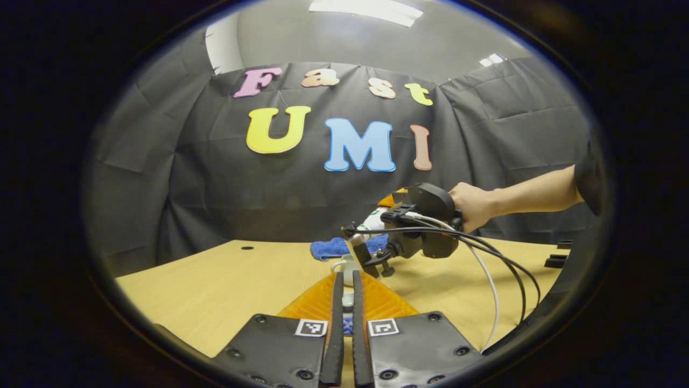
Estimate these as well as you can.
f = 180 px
Determine whether point x=372, y=70 is positioned farther from the camera than point x=484, y=149.
Yes.
Given point x=392, y=79 and point x=241, y=222, return the one farther from the camera.
Point x=392, y=79.
How far is point x=244, y=221 from me, looking through this camera?
72.5 cm.
